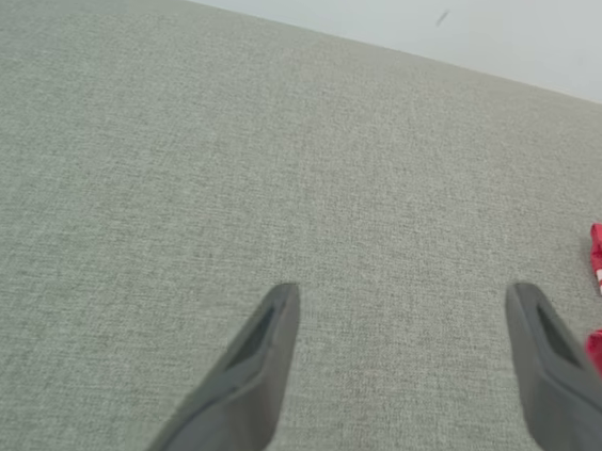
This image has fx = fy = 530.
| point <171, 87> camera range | 329 millimeters |
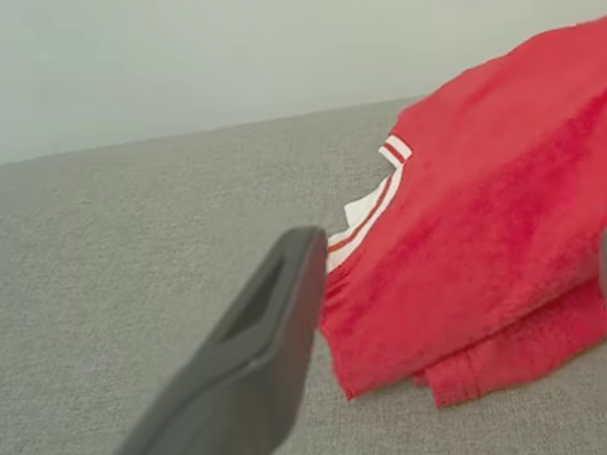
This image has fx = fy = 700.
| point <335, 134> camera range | 425 millimeters |
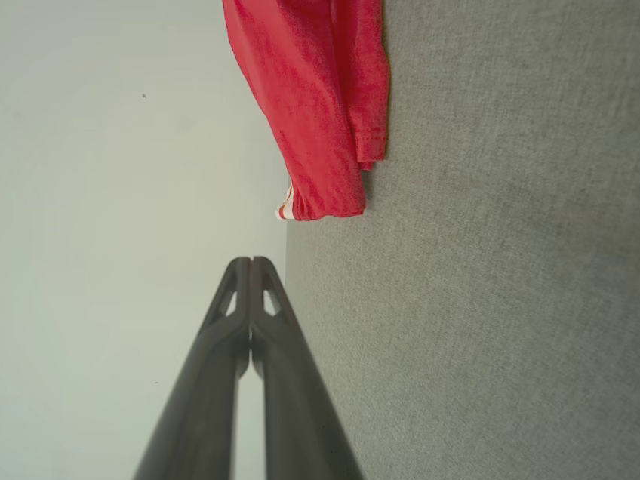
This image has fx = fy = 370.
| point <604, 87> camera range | 107 millimeters |
